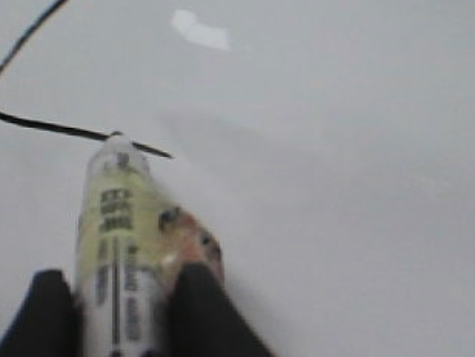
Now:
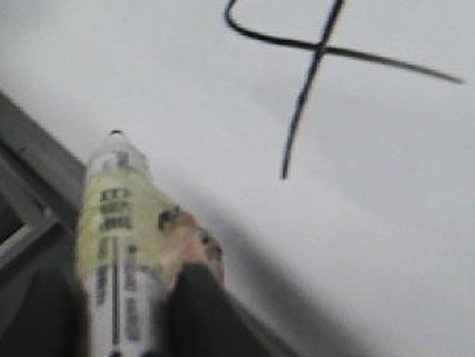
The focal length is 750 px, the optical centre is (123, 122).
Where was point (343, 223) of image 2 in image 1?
hidden
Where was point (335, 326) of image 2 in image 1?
out of view
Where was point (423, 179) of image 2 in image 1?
hidden
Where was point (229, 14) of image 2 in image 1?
out of view
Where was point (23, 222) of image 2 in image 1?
out of view
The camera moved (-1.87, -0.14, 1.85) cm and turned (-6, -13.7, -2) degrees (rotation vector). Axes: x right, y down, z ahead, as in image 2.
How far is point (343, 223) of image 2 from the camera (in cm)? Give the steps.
Match in image 1: hidden, so can't triangulate
Estimated depth ~ 22.1 cm
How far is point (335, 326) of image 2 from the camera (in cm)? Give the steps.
Match in image 1: out of view, so can't triangulate
Estimated depth ~ 22.7 cm
